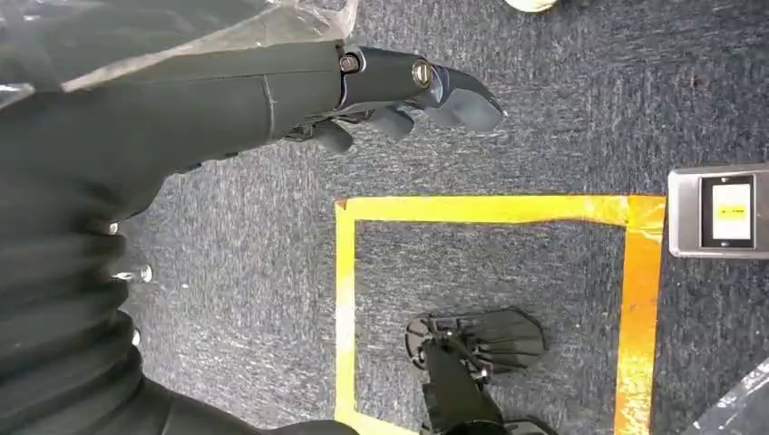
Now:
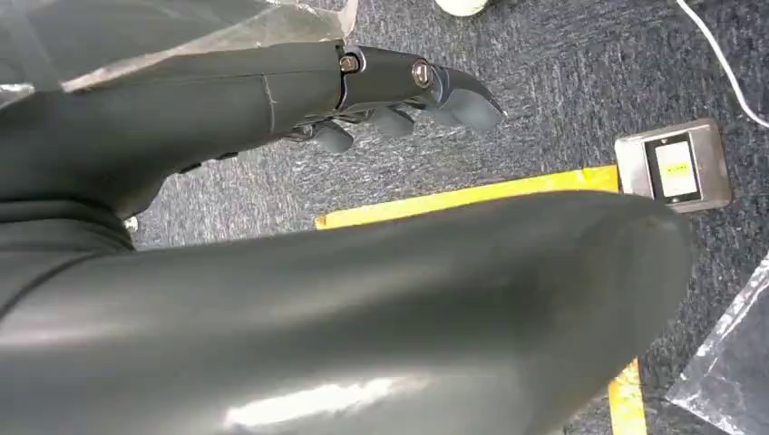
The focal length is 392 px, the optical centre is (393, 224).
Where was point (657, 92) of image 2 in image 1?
[727, 127]
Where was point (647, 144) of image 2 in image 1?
[704, 180]
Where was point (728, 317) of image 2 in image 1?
[758, 374]
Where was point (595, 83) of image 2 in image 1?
[659, 106]
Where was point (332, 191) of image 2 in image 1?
[357, 176]
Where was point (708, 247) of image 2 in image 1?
[750, 299]
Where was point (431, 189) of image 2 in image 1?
[462, 191]
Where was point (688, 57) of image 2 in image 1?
[768, 93]
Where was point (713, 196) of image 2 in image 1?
[766, 246]
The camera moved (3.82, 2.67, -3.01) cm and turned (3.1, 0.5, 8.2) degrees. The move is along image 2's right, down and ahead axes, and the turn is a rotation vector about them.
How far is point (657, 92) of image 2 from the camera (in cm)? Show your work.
Match in image 1: (727, 127)
Lens distortion: small
With the camera's turn undone = (727, 127) rotated by (-3.1, -0.5, -8.2) degrees = (701, 105)
Disparity in x = 701 - 657 = 44 px
Pixels from centre = 701 - 393 = 308 px
Depth = (focal length · move right - pixels from centre · move ahead) / disparity = (392 · 3.82 - 308 · (-3.01)) / 44 = (1497.44 - (-927.08)) / 44 = 2424.52 / 44 = 55.1 cm
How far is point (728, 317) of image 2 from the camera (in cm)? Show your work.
Match in image 1: (758, 374)
Lens distortion: small
With the camera's turn undone = (758, 374) rotated by (-3.1, -0.5, -8.2) degrees = (778, 343)
Disparity in x = 778 - 728 = 50 px
Pixels from centre = 778 - 393 = 385 px
Depth = (focal length · move right - pixels from centre · move ahead) / disparity = (392 · 3.82 - 385 · (-3.01)) / 50 = (1497.44 - (-1158.85)) / 50 = 2656.29 / 50 = 53.1 cm
